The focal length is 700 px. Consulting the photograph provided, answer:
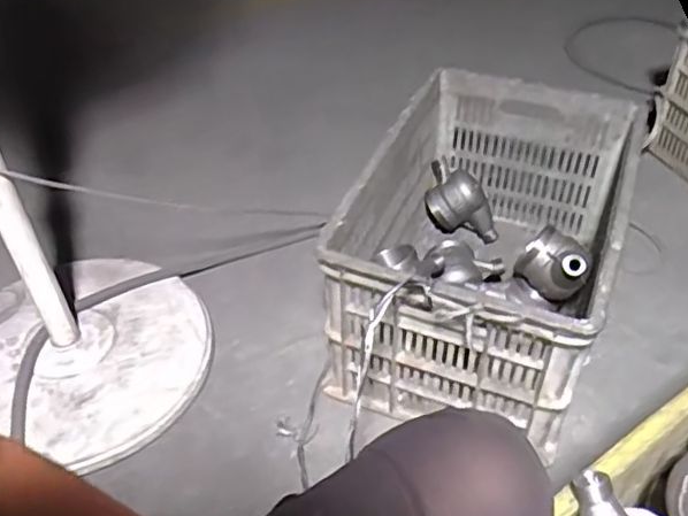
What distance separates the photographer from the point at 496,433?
0.408 m

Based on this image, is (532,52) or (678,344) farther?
(532,52)

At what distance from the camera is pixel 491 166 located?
43.76 inches

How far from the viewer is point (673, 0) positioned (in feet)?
5.586

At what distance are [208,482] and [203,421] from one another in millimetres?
88

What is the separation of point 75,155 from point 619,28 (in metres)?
1.192

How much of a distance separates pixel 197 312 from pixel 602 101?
2.122 ft

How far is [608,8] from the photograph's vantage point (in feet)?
5.663

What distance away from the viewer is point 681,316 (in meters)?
1.038

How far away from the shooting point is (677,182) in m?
1.235

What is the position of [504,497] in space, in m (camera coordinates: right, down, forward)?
(0.088, 0.131, 0.386)

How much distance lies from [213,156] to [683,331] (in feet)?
2.851

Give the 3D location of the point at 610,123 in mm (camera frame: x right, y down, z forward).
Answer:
(376, -190, 995)

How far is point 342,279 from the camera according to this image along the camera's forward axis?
779 millimetres

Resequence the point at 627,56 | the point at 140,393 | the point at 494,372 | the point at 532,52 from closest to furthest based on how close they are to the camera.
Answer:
the point at 494,372 < the point at 140,393 < the point at 627,56 < the point at 532,52

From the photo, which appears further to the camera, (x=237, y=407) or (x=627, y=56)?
(x=627, y=56)

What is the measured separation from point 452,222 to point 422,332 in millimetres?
370

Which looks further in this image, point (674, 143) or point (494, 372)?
point (674, 143)

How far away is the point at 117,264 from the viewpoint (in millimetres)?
1100

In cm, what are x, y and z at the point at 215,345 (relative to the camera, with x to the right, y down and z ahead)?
(-18.8, 12.8, 103.0)

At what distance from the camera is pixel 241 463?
0.896 metres

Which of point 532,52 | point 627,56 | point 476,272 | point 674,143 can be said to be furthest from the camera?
point 532,52

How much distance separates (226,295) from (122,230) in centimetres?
24.8
